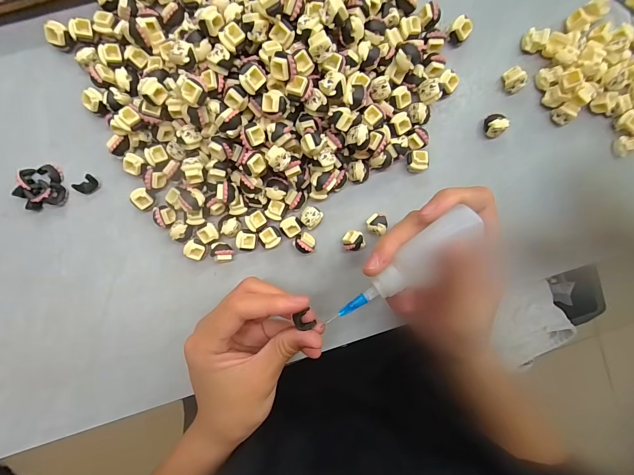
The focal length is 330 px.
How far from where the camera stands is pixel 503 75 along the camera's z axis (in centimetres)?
25.2

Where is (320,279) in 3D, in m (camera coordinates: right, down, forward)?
(0.003, 0.034, 0.266)

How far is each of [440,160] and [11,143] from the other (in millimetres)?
321

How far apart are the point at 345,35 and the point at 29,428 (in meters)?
0.384

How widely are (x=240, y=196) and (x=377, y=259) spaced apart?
0.114 meters

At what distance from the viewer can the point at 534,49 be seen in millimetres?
248

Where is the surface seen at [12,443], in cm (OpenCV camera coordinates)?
(-24.8, 16.8, 26.3)

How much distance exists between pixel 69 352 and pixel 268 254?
0.581ft

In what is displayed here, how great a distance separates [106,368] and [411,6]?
0.359 meters

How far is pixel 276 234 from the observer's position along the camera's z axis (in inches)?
9.89

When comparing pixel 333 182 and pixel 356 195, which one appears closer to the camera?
pixel 333 182

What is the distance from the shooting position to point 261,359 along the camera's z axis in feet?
0.686

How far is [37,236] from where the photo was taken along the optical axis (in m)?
0.247

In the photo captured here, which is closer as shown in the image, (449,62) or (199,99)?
(199,99)

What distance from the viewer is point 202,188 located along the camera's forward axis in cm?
24.1

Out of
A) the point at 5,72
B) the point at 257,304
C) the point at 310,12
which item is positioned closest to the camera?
the point at 257,304

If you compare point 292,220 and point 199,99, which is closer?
point 199,99

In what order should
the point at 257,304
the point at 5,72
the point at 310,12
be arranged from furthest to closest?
the point at 5,72 > the point at 310,12 > the point at 257,304

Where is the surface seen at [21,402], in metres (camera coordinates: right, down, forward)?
(-0.237, 0.132, 0.259)

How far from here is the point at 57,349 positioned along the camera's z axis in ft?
0.845

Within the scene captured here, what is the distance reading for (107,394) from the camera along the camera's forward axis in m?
0.265

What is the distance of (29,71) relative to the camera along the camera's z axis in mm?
236

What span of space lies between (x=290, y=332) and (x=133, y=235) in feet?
0.478
